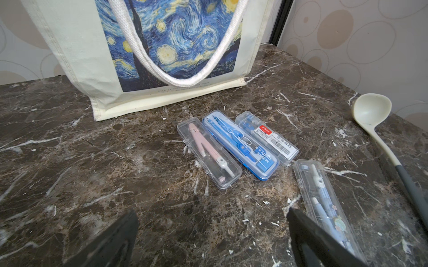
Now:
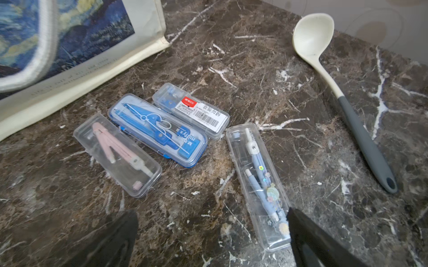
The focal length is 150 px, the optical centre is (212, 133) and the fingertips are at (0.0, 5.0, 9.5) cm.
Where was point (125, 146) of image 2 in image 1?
[213, 147]
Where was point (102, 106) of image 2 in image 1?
[194, 113]
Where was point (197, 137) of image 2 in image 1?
[272, 158]
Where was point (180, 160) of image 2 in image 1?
[258, 172]
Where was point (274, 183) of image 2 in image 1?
[340, 216]
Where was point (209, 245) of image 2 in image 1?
[278, 250]
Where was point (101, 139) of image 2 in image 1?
[195, 136]
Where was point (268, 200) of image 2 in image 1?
[336, 228]
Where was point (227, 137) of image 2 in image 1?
[294, 167]
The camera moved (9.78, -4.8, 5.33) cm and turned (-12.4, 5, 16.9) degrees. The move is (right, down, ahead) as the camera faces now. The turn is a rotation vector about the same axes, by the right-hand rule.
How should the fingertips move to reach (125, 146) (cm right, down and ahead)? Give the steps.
Match in image 1: (213, 147)
Lens distortion: small
Corrected for the turn = (213, 147) rotated by (12.4, -5, -16.9) degrees = (199, 116)
Shift in x = 199 - 125 = 74 px
Pixels from centre = 199 - 212 = -13 px
Depth = (focal length * move right - pixels from centre * move ahead) / shift = (150 * 9.78 - (-13) * 5.33) / 74 = (1467 - (-69.29)) / 74 = 1536.29 / 74 = 20.8 cm
Right of the camera = (x - centre x) * depth / focal length = (125 - 212) * 20.8 / 150 = -12.1 cm
Down from the camera = (y - centre y) * depth / focal length = (146 - 133) * 20.8 / 150 = 1.8 cm
From the fingertips = (right, down, depth) - fingertips = (-12.1, 1.8, 20.8) - (0.0, 5.0, 9.5) = (-12.1, -3.2, 11.3) cm
Between the fingers? no
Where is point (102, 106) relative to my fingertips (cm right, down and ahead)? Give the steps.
Match in image 1: (194, 113)
Lens distortion: small
Corrected for the turn = (194, 113) rotated by (12.4, -5, -16.9) degrees = (169, 87)
Shift in x = 169 - 102 = 67 px
Pixels from centre = 169 - 212 = -43 px
Depth = (focal length * move right - pixels from centre * move ahead) / shift = (150 * 9.78 - (-43) * 5.33) / 67 = (1467 - (-229.19)) / 67 = 1696.19 / 67 = 25.3 cm
Right of the camera ≈ -18.5 cm
Down from the camera ≈ -4.2 cm
From the fingertips = (right, down, depth) - fingertips = (-18.5, -4.2, 25.3) - (0.0, 5.0, 9.5) = (-18.5, -9.2, 15.8) cm
Between the fingers? no
